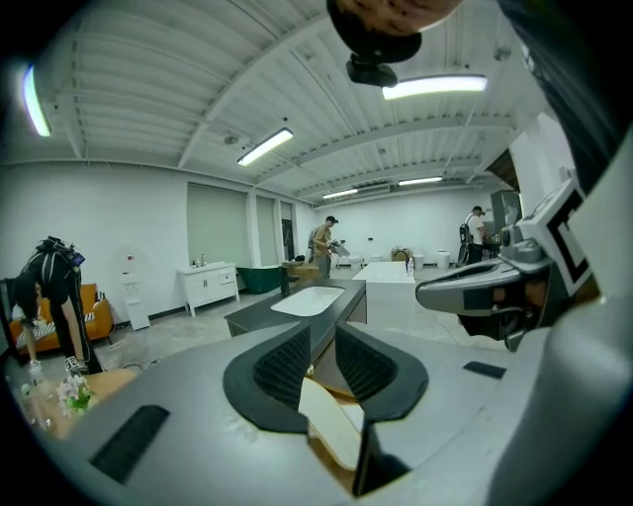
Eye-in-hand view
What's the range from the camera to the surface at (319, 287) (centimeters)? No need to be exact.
102 cm

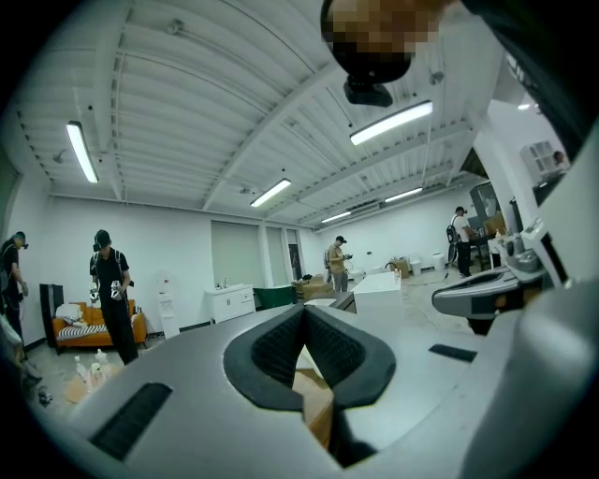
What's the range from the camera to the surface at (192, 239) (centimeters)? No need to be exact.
268 cm

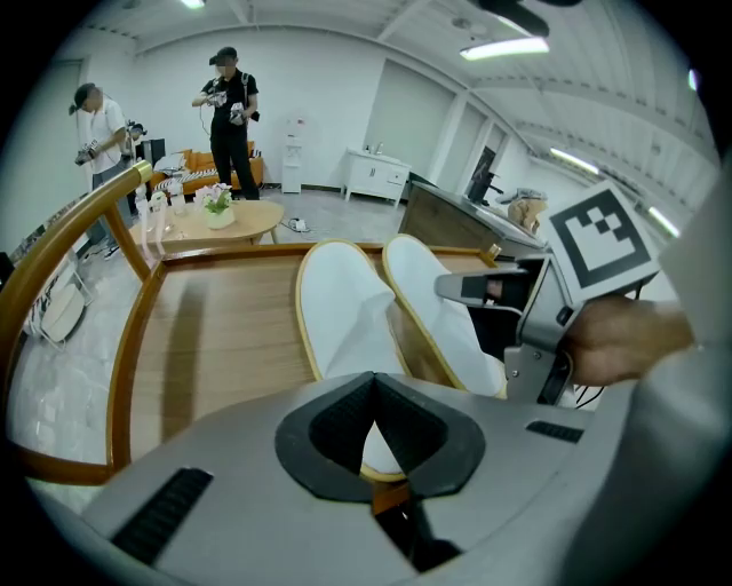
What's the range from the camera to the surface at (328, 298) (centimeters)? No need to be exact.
18 cm

